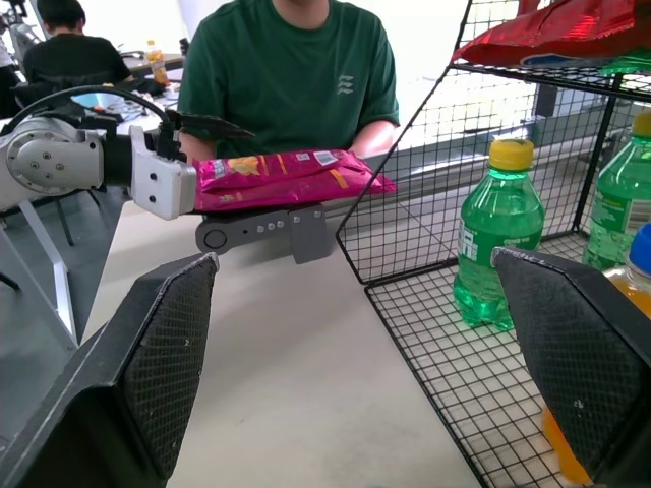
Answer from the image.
Please verify whether the lens is less than 20 inches from pixel [496, 410].
Options: No | Yes
Yes
Find the distance between pixel [198, 208] and the camera.
Options: 25 inches | 17 inches | 38 inches | 57 inches
17 inches
From where this photo was taken, how far away is pixel [602, 248]?
Options: 15 inches | 9 inches
15 inches
What distance is there between pixel [505, 371] and pixel [597, 143]?
Options: 13 inches | 9 inches | 27 inches | 19 inches
13 inches
Tell me the distance from the viewpoint to pixel [333, 160].
Options: 20 inches | 52 inches | 32 inches | 12 inches
20 inches
